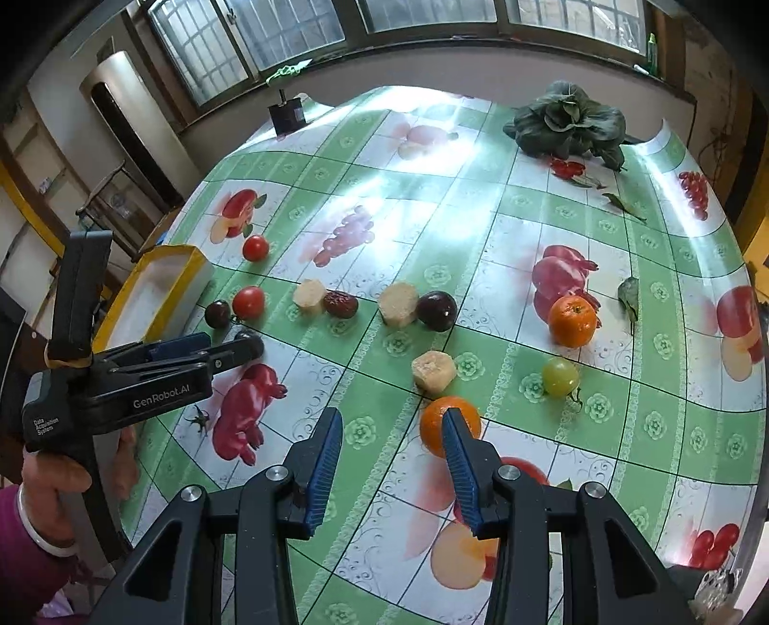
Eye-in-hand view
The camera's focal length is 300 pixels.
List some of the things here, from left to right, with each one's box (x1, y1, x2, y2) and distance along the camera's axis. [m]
dark purple fruit: [204, 300, 231, 329], 0.260 m
red cherry tomato: [232, 286, 265, 320], 0.247 m
red cherry tomato: [242, 235, 270, 262], 0.292 m
black plant pot: [269, 89, 307, 136], 0.378 m
beige root vegetable piece: [293, 279, 326, 315], 0.242 m
beige root vegetable piece: [378, 282, 419, 328], 0.214 m
beige root vegetable piece: [411, 350, 457, 395], 0.181 m
dark purple fruit: [416, 291, 458, 332], 0.197 m
orange fruit: [420, 396, 481, 458], 0.159 m
green tomato: [542, 357, 580, 397], 0.159 m
orange fruit: [548, 296, 597, 348], 0.164 m
green leafy vegetable: [618, 276, 639, 334], 0.186 m

